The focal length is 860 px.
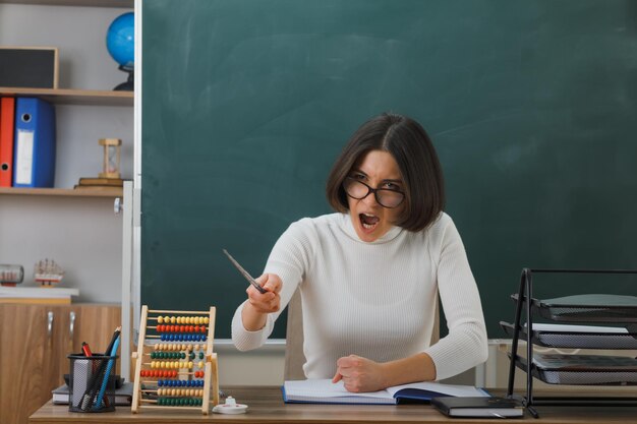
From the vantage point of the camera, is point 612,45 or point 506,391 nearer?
point 506,391

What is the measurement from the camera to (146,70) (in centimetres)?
293

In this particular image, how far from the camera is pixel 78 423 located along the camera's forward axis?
147 cm

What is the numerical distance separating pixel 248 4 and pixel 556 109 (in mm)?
1124

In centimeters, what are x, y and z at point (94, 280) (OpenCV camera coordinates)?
(-95, 29, 365)

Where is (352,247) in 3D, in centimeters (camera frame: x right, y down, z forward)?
(9, 9, 228)

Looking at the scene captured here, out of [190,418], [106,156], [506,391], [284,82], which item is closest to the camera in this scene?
[190,418]

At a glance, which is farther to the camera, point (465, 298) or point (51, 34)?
point (51, 34)

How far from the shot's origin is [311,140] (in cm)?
296

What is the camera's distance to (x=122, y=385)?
5.66 ft

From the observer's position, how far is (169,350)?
171 centimetres

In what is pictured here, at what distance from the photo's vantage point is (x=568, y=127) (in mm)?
3010

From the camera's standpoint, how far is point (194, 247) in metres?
2.95

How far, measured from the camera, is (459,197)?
9.82 ft

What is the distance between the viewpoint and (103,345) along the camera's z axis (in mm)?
3217

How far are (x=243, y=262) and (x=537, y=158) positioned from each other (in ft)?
3.55

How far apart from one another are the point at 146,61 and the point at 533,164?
138 centimetres

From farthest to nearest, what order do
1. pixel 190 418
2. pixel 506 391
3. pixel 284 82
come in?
pixel 284 82 > pixel 506 391 > pixel 190 418

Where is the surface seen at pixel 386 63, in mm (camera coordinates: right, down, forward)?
(233, -512, 2980)

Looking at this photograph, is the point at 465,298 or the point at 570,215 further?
the point at 570,215

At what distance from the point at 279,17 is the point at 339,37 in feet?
0.71

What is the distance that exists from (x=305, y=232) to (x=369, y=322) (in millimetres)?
292

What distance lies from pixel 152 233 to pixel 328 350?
96 centimetres
